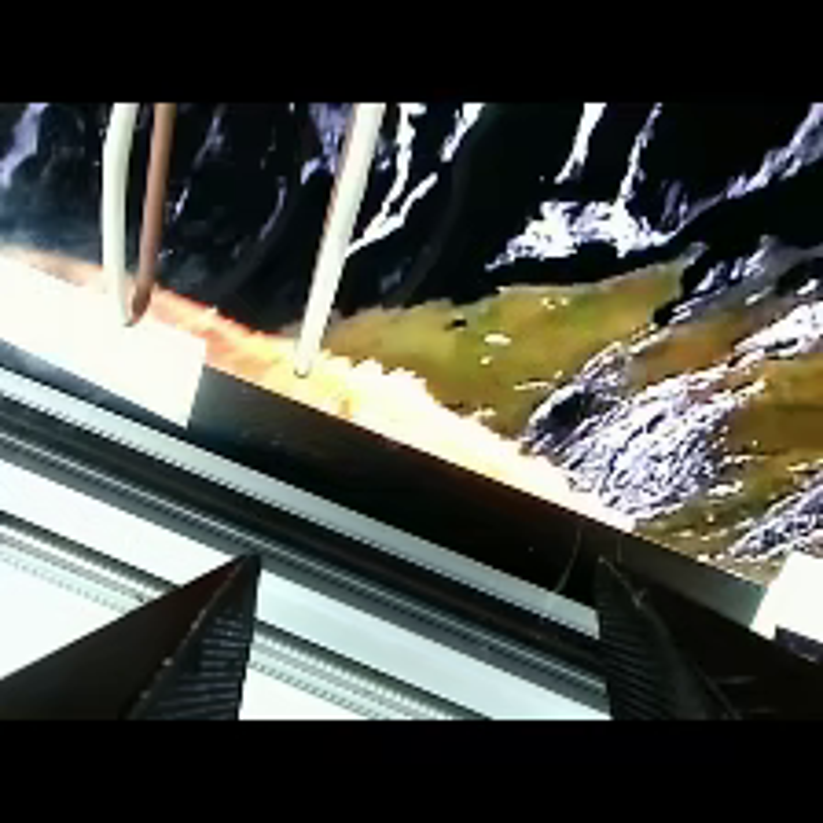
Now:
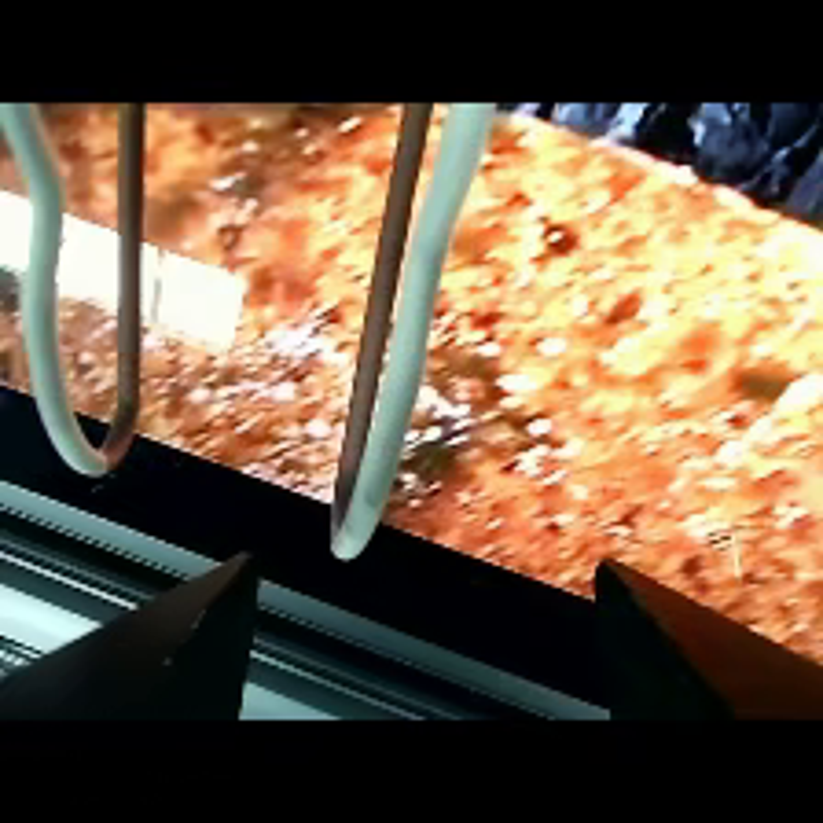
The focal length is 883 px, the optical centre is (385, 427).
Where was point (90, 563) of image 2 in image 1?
[83, 445]
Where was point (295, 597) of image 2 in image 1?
[249, 472]
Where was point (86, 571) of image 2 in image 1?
[79, 451]
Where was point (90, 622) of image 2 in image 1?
[78, 496]
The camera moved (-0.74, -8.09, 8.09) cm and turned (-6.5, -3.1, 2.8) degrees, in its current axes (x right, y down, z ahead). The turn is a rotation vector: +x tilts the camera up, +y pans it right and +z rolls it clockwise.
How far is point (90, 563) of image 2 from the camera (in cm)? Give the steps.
Same point in image 1: (83, 445)
Lens distortion: small
Corrected for the turn = (83, 445) rotated by (6.5, 3.1, -2.8) degrees = (133, 359)
Parallax in y = 359 - 563 = -204 px
Pixels from centre = 359 - 427 = -68 px
Depth = (focal length × move down - pixels from centre × move ahead) / parallax = (883 × (-8.09) - (-68) × 8.09) / (-204) = (-7143.47 - (-550.12)) / (-204) = -6593.35 / (-204) = 32.3 cm
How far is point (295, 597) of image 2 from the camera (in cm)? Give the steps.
Same point in image 1: (249, 472)
Lens distortion: small
Corrected for the turn = (249, 472) rotated by (6.5, 3.1, -2.8) degrees = (297, 377)
Parallax in y = 377 - 597 = -220 px
Pixels from centre = 377 - 427 = -50 px
Depth = (focal length × move down - pixels from centre × move ahead) / parallax = (883 × (-8.09) - (-50) × 8.09) / (-220) = (-7143.47 - (-404.5)) / (-220) = -6738.97 / (-220) = 30.6 cm
